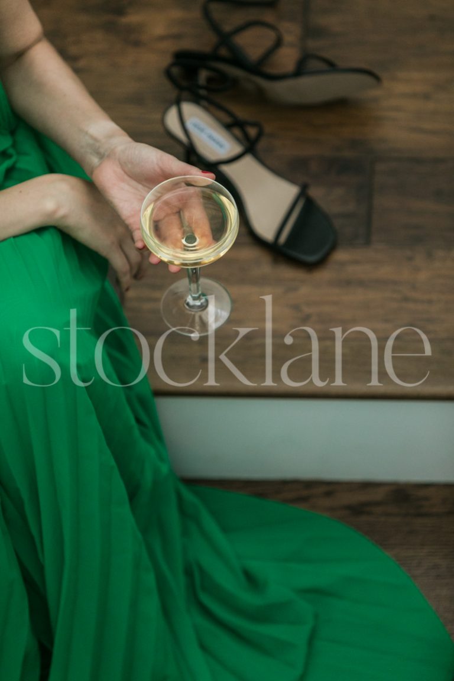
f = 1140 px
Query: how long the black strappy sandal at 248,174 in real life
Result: Probably 26.9 cm.
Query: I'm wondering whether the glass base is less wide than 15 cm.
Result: yes
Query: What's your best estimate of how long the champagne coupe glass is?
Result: It's about 12.7 cm long.
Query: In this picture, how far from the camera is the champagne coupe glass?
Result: Roughly 88.0 cm from the viewpoint.
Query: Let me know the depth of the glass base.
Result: Somewhere near 106.4 cm.
